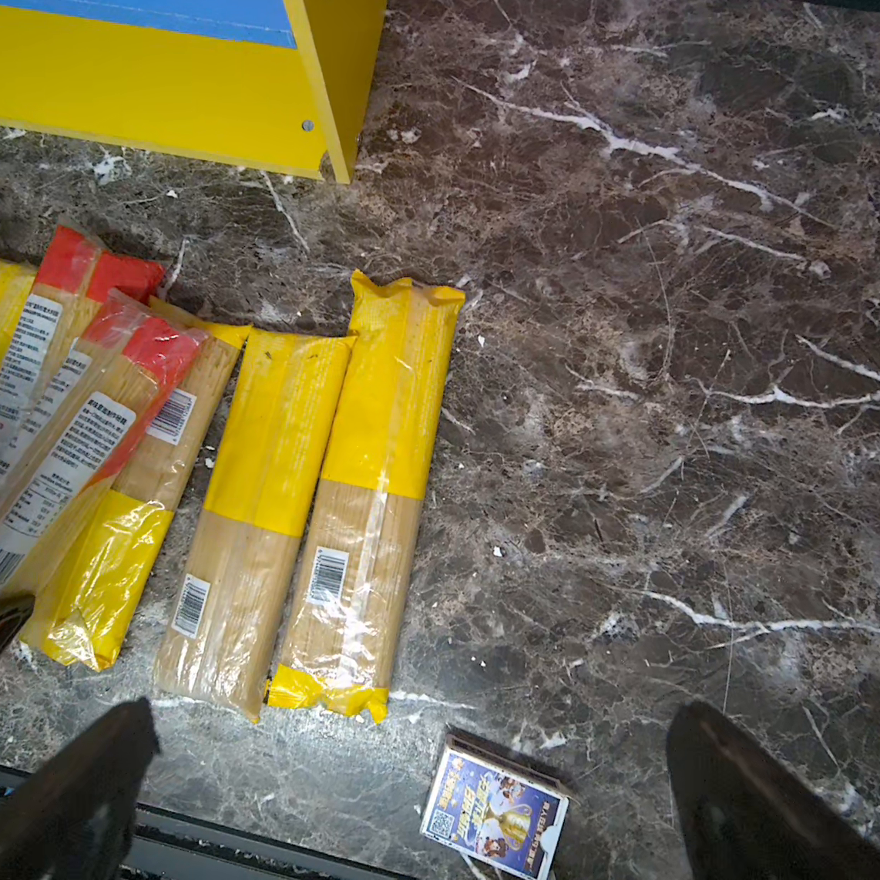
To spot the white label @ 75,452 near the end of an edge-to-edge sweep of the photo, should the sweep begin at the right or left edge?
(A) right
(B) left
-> A
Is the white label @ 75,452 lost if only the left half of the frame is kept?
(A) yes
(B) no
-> B
